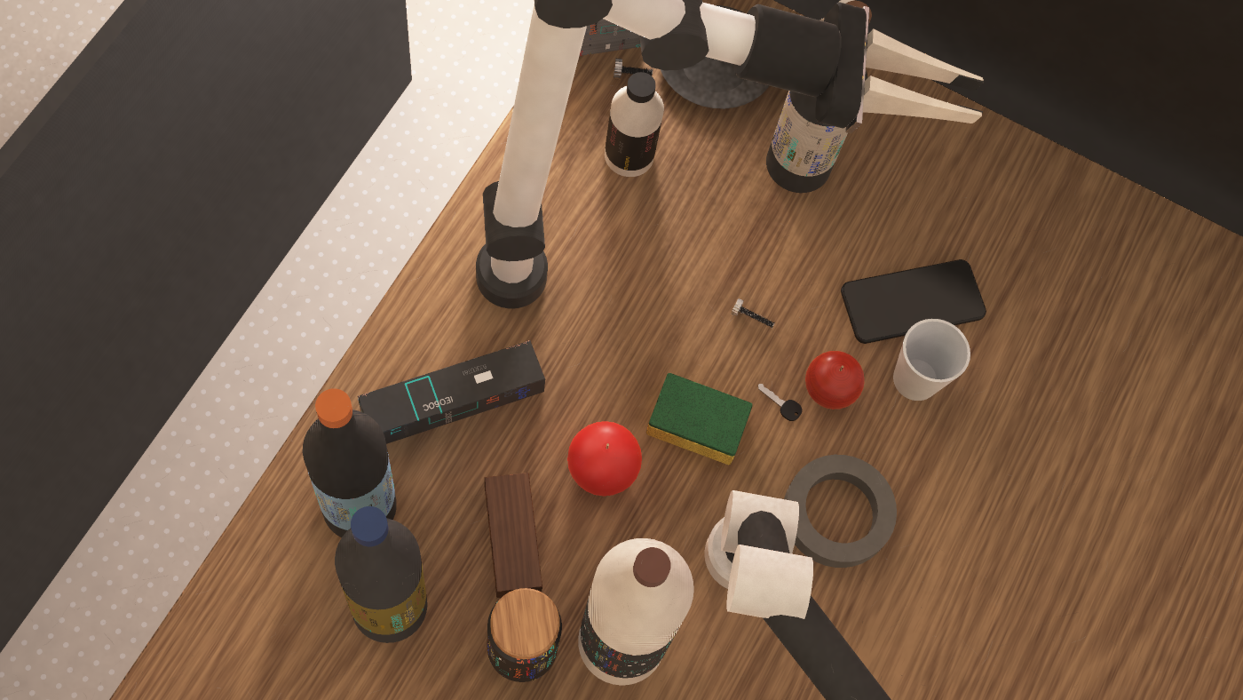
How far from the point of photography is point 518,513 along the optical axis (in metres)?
1.58

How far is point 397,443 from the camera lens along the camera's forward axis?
1625mm

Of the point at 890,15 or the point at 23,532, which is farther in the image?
the point at 23,532

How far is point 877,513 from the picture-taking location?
5.298ft

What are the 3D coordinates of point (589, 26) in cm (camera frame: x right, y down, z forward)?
(-3.6, -36.8, 176.6)

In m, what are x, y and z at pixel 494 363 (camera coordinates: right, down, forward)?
(-0.132, 0.014, 1.625)

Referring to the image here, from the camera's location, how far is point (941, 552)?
1.63 metres

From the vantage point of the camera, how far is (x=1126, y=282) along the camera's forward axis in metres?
1.77

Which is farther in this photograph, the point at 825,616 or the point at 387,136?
the point at 387,136

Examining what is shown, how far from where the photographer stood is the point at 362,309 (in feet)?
7.83

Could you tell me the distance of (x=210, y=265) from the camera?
2.15 metres

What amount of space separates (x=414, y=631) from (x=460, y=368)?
274 mm

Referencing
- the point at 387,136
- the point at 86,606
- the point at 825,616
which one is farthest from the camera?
the point at 387,136

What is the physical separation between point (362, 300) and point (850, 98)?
3.916ft

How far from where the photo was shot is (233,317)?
2333 mm

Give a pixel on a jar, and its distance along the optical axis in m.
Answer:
[523, 634], 1.438 m

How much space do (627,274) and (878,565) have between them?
416 millimetres

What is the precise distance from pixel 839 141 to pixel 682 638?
557 millimetres
